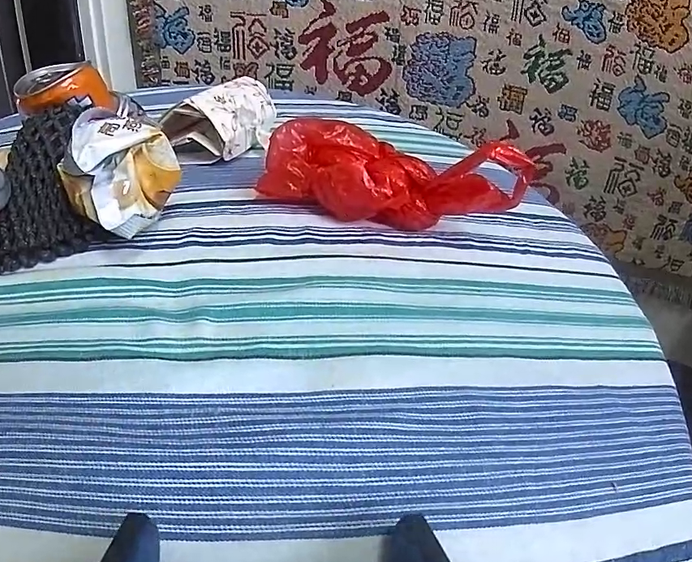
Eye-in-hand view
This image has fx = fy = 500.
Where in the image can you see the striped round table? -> (200, 415)
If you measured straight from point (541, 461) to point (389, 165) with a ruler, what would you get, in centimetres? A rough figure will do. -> ~16 cm
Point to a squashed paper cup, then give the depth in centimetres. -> (222, 117), 29 cm
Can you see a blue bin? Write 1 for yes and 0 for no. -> 0
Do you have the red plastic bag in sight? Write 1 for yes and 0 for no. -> 1
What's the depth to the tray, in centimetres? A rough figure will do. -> not visible
